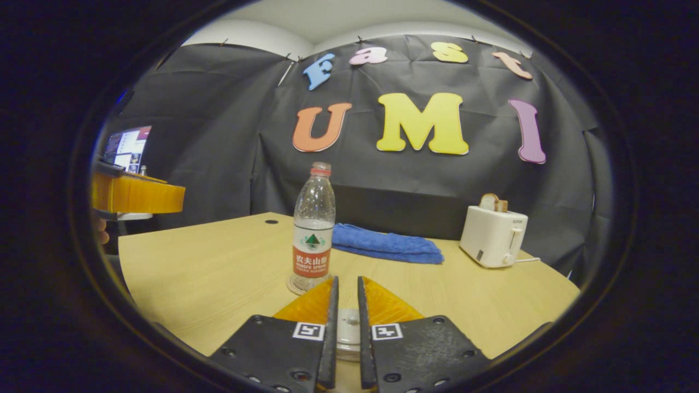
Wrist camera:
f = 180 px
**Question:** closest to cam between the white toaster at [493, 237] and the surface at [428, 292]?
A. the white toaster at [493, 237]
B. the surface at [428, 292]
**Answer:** B

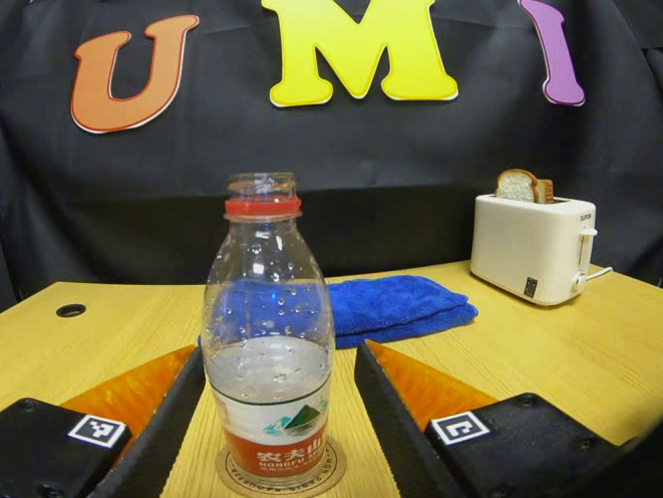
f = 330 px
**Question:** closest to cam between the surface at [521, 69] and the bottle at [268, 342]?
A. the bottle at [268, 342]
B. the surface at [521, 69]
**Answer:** A

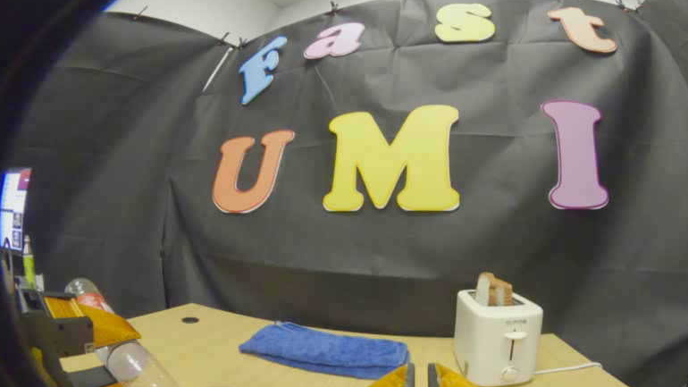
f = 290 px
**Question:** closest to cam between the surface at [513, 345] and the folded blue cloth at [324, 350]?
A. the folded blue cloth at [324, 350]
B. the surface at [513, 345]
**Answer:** B

